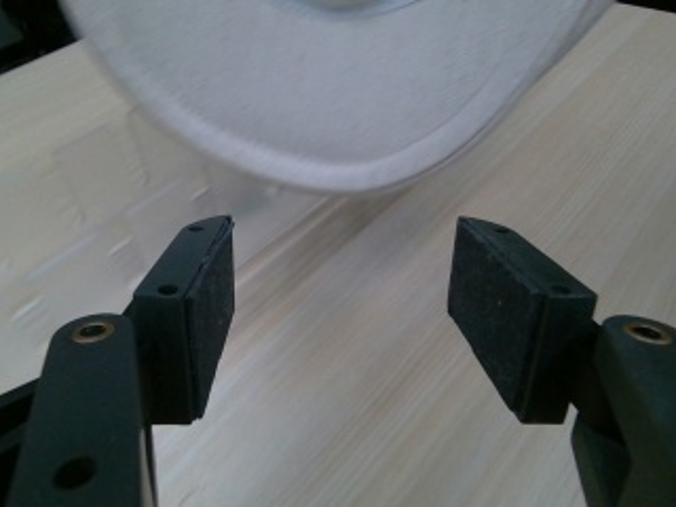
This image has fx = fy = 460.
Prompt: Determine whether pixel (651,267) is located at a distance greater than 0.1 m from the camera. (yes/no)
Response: Yes

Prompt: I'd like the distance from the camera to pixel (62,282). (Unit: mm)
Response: Close to 165 mm.

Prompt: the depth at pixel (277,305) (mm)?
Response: 223 mm from the camera.

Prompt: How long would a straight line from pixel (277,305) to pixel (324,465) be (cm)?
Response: Estimated: 7.8 cm.

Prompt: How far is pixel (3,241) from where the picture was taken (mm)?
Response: Close to 260 mm.

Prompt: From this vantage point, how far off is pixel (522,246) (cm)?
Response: Roughly 9.5 cm.

